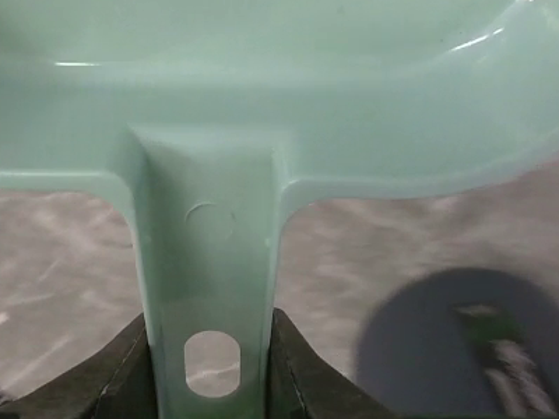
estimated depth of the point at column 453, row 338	30.8 centimetres.
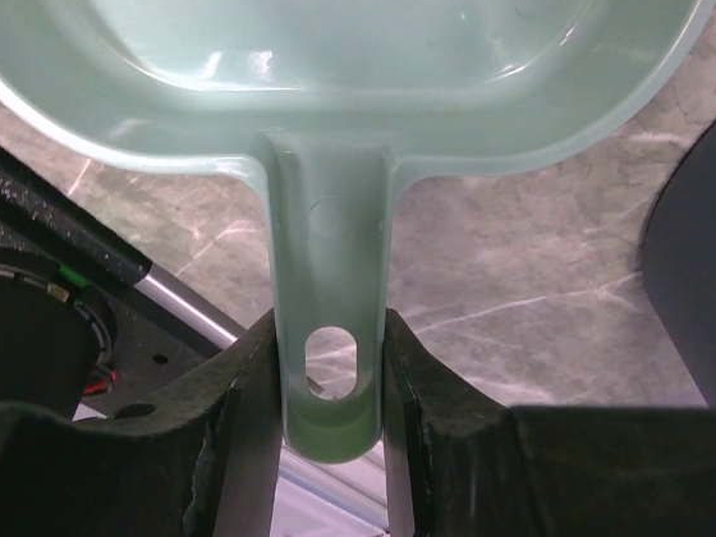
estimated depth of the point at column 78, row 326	17.3 centimetres.
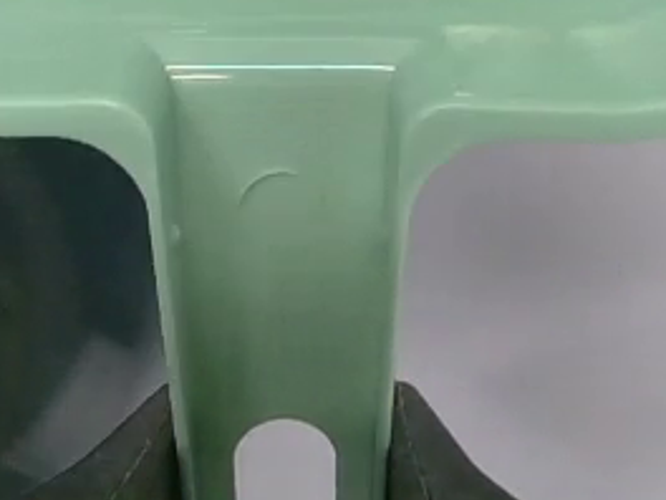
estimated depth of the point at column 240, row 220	10.1 centimetres.
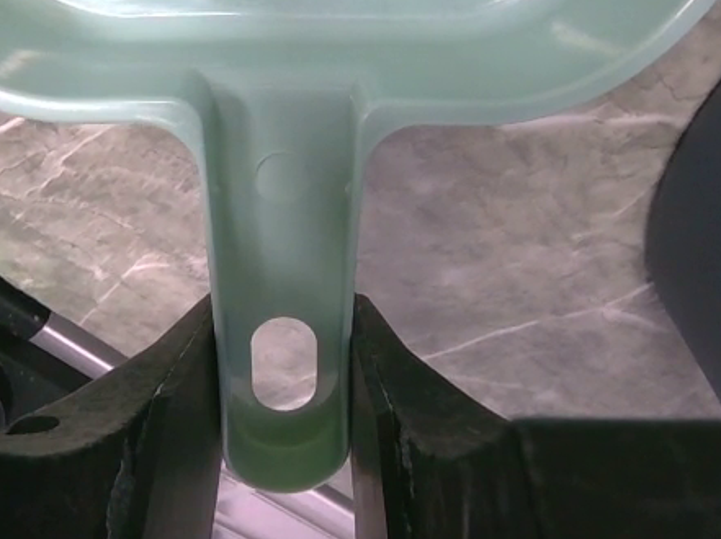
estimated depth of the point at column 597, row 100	16.5 centimetres.
